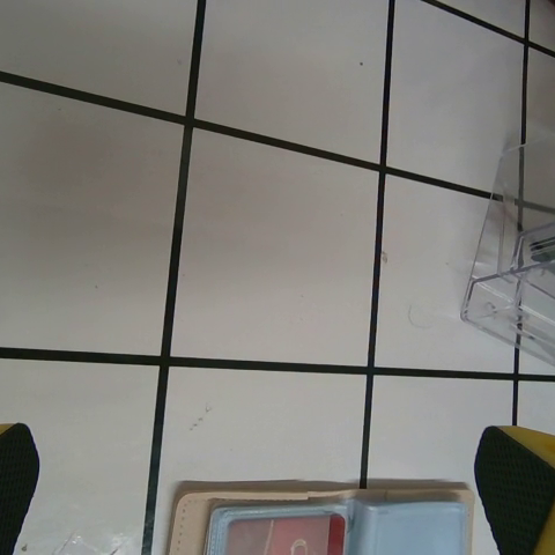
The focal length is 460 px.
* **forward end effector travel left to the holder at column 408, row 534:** 67 millimetres.
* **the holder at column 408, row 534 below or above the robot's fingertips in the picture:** Below.
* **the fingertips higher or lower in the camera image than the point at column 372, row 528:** Higher.
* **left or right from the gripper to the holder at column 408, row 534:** Right.
